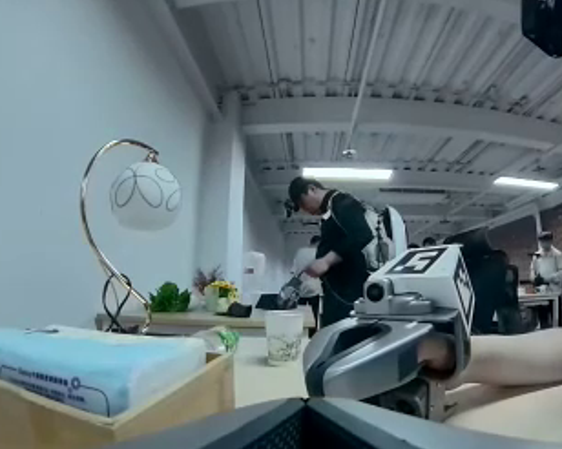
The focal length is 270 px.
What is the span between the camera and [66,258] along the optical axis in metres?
1.40

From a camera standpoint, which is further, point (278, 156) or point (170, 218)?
point (278, 156)

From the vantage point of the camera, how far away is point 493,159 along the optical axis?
4.00m

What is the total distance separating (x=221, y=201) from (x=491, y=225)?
5.22 m

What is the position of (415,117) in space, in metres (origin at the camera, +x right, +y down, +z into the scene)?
(1.674, -1.405, 3.258)

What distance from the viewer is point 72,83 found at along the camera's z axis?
4.604 feet

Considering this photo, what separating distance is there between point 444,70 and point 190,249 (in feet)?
11.42

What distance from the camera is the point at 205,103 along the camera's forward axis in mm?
3166

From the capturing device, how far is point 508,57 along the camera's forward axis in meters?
2.31

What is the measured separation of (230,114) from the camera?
3401 mm

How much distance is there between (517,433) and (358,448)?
327 millimetres

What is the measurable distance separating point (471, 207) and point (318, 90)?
396.9 centimetres

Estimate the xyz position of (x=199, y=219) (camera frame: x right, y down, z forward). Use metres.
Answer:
(-0.921, -0.063, 3.098)

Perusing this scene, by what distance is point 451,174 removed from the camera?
4651 millimetres

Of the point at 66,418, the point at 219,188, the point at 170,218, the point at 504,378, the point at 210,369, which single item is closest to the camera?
the point at 66,418

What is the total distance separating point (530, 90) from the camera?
2.61 m

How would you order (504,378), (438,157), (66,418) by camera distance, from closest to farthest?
(66,418), (504,378), (438,157)

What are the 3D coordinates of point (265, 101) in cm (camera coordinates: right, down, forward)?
(-21.3, -164.8, 361.5)

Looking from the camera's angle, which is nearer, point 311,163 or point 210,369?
point 210,369

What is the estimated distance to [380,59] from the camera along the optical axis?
2.81 metres

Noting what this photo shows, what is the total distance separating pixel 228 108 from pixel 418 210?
400.4 centimetres

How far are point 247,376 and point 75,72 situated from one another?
1.96m
